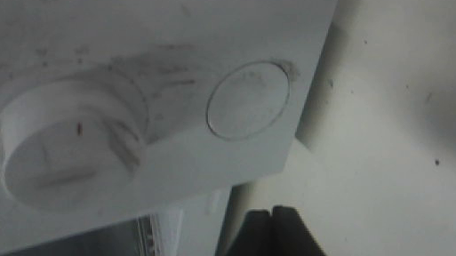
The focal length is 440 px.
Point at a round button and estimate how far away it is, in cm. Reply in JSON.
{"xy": [249, 99], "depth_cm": 16.3}
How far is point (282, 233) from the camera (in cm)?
10.0
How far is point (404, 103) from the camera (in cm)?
16.3
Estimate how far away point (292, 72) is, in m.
0.167
